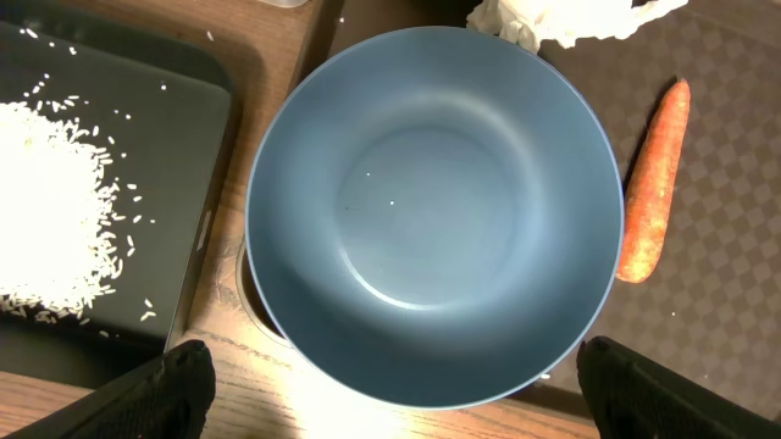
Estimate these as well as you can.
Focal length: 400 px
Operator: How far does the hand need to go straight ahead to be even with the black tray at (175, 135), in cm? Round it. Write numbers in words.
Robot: sixteen centimetres
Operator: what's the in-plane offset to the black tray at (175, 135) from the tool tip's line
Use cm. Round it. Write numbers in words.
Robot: thirteen centimetres left; one centimetre up
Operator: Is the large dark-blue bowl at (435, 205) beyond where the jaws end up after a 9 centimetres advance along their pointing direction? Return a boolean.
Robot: true
